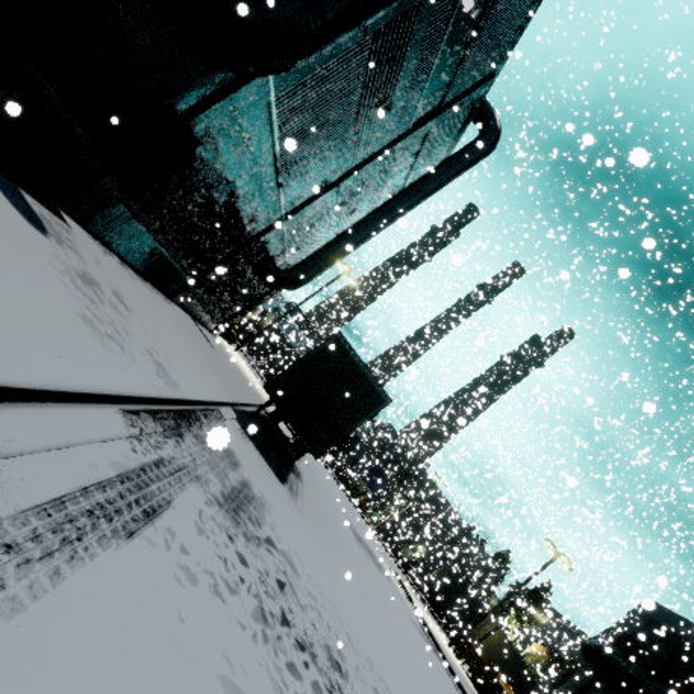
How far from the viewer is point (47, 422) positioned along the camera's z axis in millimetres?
3636

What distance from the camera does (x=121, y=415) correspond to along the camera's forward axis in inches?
205

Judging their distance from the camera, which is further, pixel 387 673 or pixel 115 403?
pixel 387 673

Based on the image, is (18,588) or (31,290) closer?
(18,588)

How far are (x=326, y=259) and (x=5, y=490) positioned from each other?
18.2m

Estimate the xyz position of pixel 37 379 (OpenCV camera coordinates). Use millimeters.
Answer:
(-2267, 238, 3419)

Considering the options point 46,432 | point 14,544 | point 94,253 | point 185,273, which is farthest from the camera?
point 185,273

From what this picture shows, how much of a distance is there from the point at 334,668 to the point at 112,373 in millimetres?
4926

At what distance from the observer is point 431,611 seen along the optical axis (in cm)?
5168

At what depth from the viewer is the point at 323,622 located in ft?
25.2

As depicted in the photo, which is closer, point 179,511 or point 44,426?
point 44,426

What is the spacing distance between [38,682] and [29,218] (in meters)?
6.18

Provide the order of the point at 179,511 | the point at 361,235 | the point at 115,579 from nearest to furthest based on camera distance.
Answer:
the point at 115,579, the point at 179,511, the point at 361,235

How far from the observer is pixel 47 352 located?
401 cm

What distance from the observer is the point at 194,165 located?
36.7 ft

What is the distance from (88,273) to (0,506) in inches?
226

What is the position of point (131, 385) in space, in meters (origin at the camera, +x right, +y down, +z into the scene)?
(-2.49, 0.44, 5.43)

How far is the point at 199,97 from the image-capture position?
9.34 metres

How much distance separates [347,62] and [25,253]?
942 cm

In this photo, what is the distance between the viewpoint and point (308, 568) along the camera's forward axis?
934 cm

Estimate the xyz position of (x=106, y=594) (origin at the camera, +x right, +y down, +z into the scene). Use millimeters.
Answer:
(-1569, 1611, 3037)

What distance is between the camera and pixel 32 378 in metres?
3.37

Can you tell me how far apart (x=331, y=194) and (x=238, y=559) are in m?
15.0
